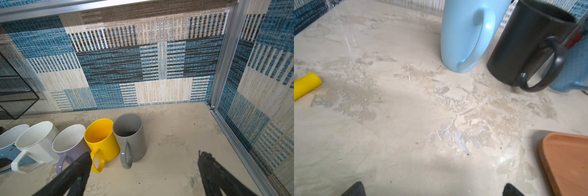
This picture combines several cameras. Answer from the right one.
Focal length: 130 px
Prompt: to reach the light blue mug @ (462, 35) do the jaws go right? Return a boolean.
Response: true

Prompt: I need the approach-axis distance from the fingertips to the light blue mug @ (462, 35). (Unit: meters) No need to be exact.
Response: 0.14 m from the fingertips.

